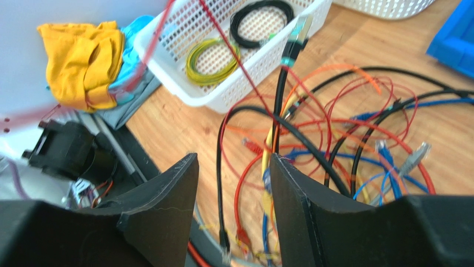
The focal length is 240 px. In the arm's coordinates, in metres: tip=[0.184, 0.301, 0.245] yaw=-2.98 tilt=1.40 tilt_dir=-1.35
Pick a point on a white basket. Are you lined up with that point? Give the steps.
White basket: pixel (261, 61)
Where the gripper would land if it went straight down: (284, 219)
Offset right in the picture ≈ -0.003 m
Offset up in the picture ≈ 0.231 m
Picture right, in the arm's axes = (cos(yaw), sin(yaw)) = (cos(-2.98), sin(-2.98)) = (-0.987, -0.161)
Picture up, in the arm's axes = (-sin(yaw), cos(yaw)) = (0.161, -0.987)
Move = offset right × picture right + offset up × picture up = -0.003 × (-0.987, -0.161) + 0.231 × (0.161, -0.987) = (0.040, -0.228) m
Goal = tip + move = (0.184, 0.301) + (0.040, -0.228) = (0.224, 0.073) m
Length of the move = √(0.040² + (-0.228)²) = 0.231 m
Lined up (within 0.02 m)? 0.231 ≥ 0.02, so no
